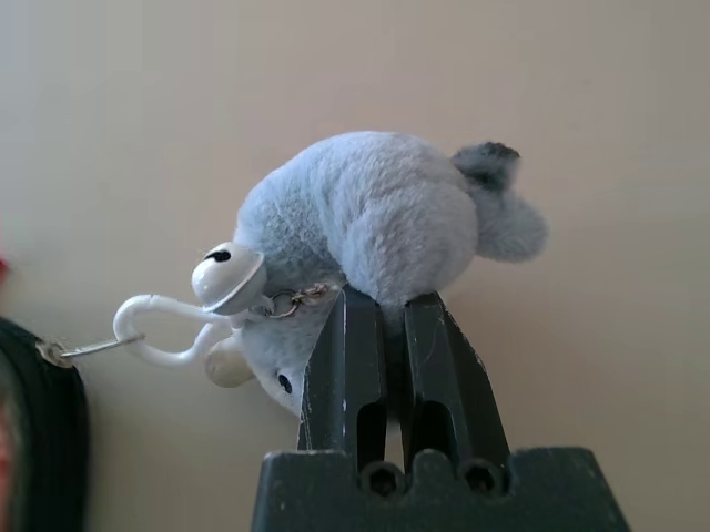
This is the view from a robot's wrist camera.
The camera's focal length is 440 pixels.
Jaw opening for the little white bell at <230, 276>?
2.1 cm
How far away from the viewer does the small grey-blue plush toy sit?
11.4 cm
